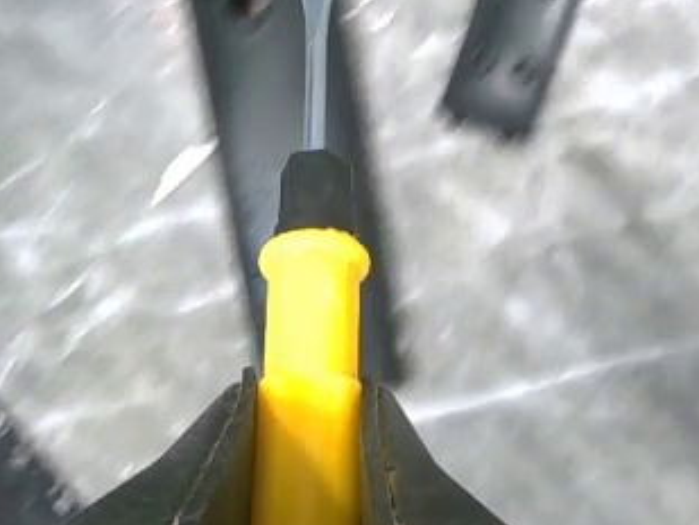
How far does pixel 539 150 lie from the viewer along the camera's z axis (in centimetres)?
26.1

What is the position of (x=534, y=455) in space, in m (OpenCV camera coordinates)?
(0.058, 0.061, 0.280)

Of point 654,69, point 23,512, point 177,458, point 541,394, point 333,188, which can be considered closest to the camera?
point 177,458

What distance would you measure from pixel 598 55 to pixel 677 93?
2.4cm

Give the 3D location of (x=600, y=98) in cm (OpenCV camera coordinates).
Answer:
(7.1, -4.6, 25.4)

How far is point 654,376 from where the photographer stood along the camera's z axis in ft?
0.874

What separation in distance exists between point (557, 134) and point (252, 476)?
0.602 feet

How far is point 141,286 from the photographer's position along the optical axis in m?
0.298

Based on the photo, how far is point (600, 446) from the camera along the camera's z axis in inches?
10.80

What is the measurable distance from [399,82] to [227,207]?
0.066 metres

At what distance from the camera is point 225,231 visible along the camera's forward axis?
28.7 cm

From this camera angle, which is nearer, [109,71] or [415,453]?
[415,453]

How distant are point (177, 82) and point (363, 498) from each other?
212 millimetres

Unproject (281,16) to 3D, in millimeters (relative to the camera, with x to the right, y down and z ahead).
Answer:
(-19, -69, 255)

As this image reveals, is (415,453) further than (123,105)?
No

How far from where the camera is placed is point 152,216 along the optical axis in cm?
29.2

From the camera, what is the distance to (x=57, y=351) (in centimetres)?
31.1

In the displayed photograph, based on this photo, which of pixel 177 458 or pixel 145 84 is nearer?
pixel 177 458

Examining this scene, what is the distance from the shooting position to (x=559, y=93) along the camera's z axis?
257 mm

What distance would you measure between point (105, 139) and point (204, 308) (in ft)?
0.210

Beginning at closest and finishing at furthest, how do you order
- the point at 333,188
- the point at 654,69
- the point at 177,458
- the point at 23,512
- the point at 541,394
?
the point at 177,458 < the point at 333,188 < the point at 654,69 < the point at 541,394 < the point at 23,512

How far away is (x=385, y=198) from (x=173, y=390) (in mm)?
100

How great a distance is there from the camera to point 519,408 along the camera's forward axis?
27.8cm
